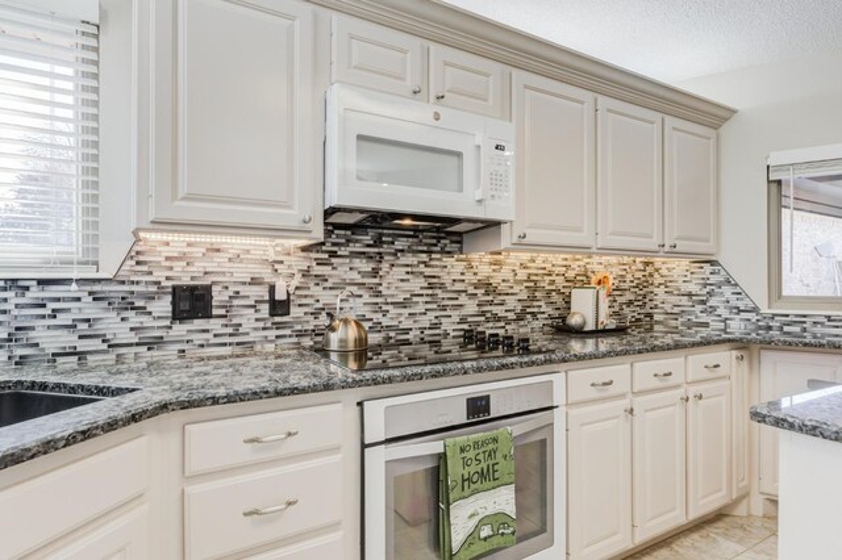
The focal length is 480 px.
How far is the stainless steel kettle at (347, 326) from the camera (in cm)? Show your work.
Opposite edges: (346, 287), (346, 352)
True size ~ 25.1 cm
Size in pixels = 352 - 287 = 65 px
Depth = focal length * true size / size in pixels = 480 * 25.1 / 65 = 185.4 cm
